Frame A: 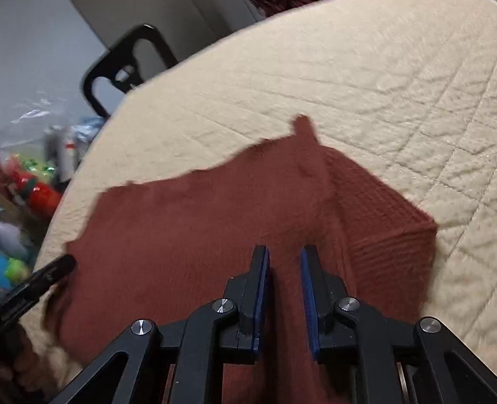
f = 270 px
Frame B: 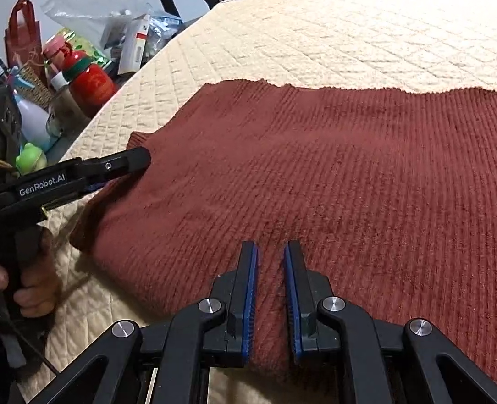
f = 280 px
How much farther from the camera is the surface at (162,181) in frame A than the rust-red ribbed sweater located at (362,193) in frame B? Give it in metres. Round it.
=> 0.13 m.
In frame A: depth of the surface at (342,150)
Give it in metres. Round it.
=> 0.17 m.
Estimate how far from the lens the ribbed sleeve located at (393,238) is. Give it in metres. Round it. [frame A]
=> 0.11 m.
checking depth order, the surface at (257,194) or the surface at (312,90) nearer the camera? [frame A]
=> The surface at (257,194).
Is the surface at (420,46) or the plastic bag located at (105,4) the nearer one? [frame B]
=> The surface at (420,46).
